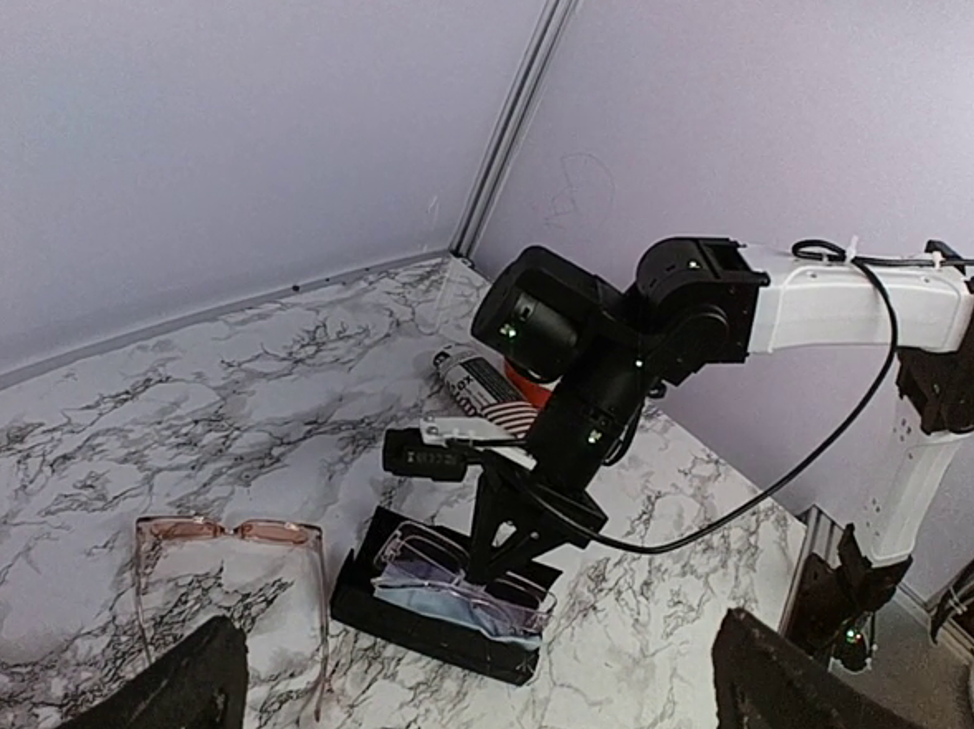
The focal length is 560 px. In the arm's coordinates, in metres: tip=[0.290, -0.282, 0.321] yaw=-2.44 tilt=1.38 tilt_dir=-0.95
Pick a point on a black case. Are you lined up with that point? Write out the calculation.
Black case: pixel (453, 643)
Where the gripper would land if lowered vertically: below the image
Offset right in the image: about 0.084 m
Offset up in the image: about 0.138 m
Image right, in the arm's axes = (cos(yaw), sin(yaw)) = (cos(-2.44), sin(-2.44)) = (-0.764, -0.645)
Image up, in the arm's axes = (-sin(yaw), cos(yaw)) = (0.645, -0.764)
Move = offset right * image right + offset up * image up = 0.084 * (-0.764, -0.645) + 0.138 * (0.645, -0.764) = (0.025, -0.160) m
New position = tip + move = (0.290, -0.282) + (0.025, -0.160) = (0.315, -0.442) m
Distance to move = sqrt(0.025^2 + (-0.160)^2) = 0.162 m
Lined up (within 0.02 m)? 0.162 >= 0.02, so no
